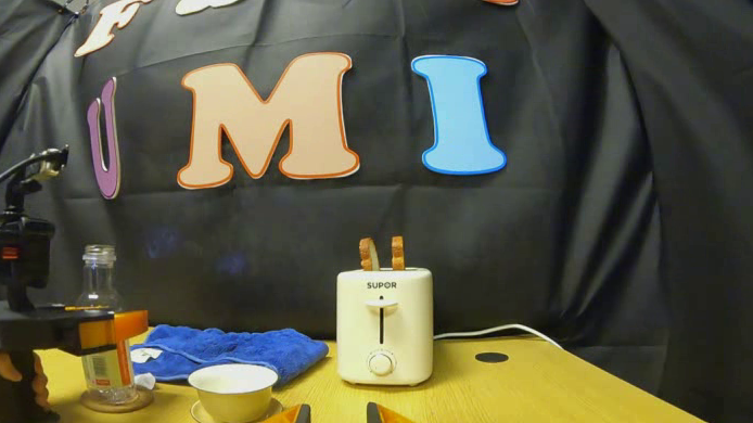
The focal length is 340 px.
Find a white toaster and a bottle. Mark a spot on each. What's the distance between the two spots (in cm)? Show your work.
White toaster: at (382, 296), depth ≈ 41.9 cm
Bottle: at (107, 383), depth ≈ 29.8 cm
Difference across the image ≈ 33.3 cm
Depth difference = 41.9 - 29.8 = 12.1 cm
Straight-line distance = √(difference across the image² + depth difference²) = √(33.3² + 12.1²) = 35.4 cm
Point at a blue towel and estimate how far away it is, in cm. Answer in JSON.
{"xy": [194, 348], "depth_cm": 50.2}
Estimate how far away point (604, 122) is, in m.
0.521
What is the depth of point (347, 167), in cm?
64.0
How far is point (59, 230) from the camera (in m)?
0.740
